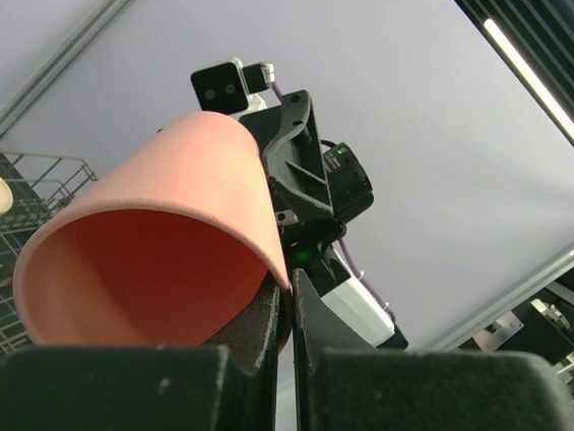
does the point at (518, 178) exceed 0.33 metres in distance from the camera
Answer yes or no.

yes

Less than 1 metre between the lens and the point at (416, 127)? Answer yes or no.

yes

From the camera's point of view, is the point at (5, 258) more than 2 metres away? Answer yes or no.

no

